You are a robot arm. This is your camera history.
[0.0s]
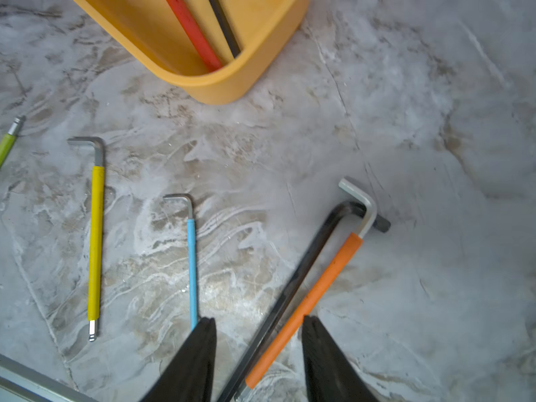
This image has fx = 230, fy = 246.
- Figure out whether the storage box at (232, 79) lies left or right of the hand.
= left
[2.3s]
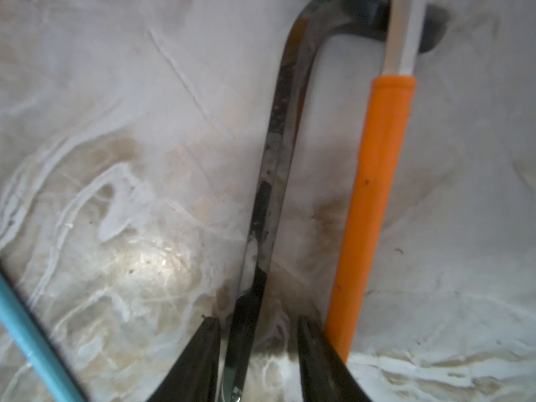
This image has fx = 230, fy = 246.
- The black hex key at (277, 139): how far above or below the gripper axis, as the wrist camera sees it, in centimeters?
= up 7.0
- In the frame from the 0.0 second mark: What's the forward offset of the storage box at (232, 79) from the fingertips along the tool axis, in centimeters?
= 11.3
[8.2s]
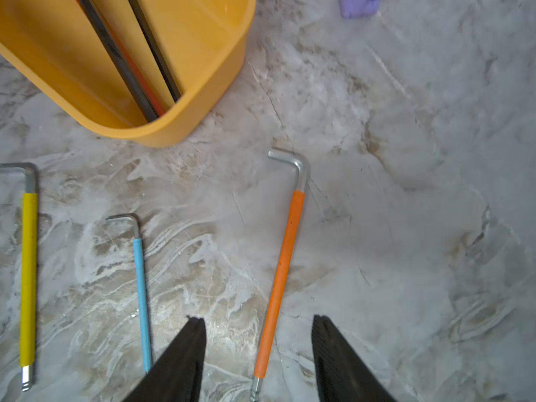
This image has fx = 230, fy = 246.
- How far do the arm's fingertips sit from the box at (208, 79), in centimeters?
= 14.6
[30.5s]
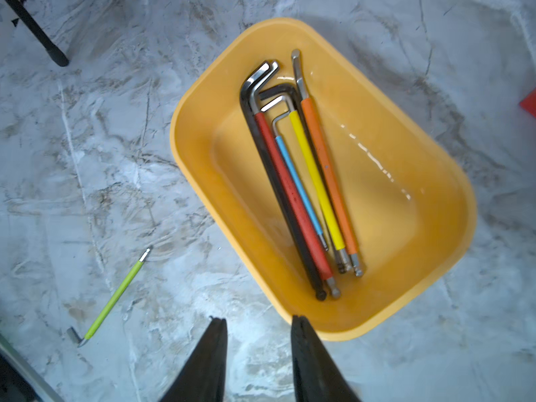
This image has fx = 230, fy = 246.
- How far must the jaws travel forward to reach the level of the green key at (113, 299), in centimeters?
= 14.0
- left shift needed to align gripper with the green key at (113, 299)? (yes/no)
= yes
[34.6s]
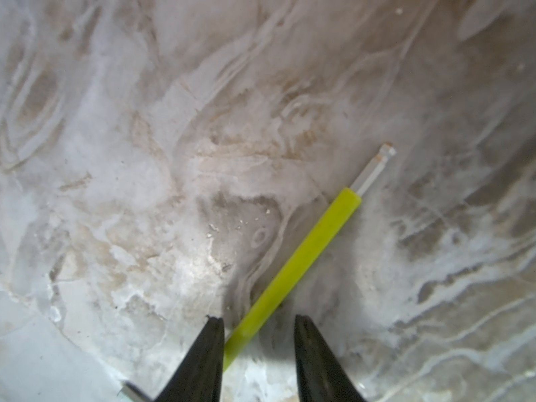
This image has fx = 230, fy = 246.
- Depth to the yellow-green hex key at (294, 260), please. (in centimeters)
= 8.9
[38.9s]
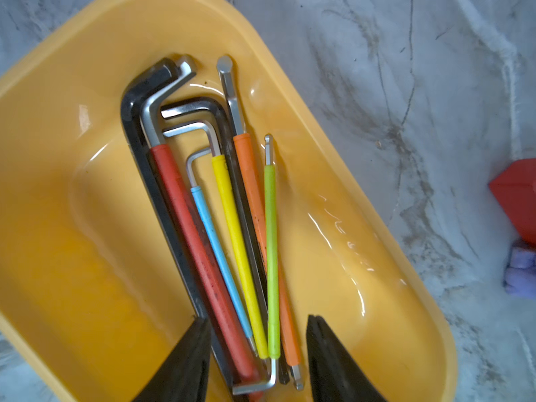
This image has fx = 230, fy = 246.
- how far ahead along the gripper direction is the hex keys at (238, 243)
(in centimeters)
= 6.4
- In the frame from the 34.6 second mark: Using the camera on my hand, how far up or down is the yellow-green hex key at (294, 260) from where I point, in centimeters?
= up 2.8
